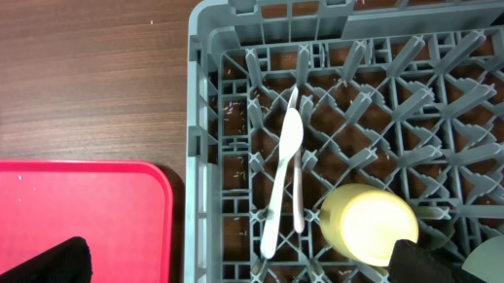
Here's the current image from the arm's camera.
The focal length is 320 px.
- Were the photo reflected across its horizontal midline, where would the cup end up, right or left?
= right
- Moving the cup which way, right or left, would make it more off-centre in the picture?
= right
